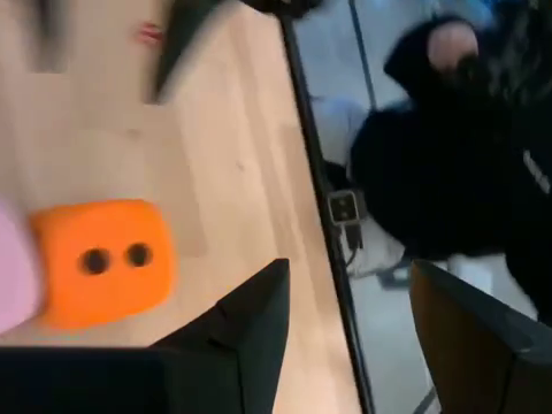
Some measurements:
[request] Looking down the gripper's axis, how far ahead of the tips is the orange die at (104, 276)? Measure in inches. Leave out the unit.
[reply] 4.8
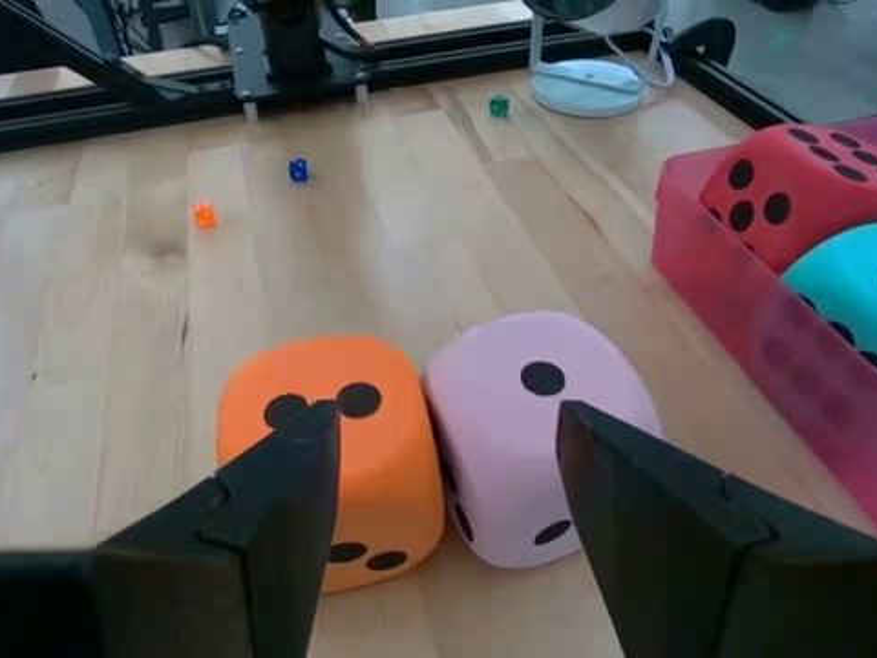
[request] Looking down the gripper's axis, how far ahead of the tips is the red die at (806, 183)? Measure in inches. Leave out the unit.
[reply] 7.8
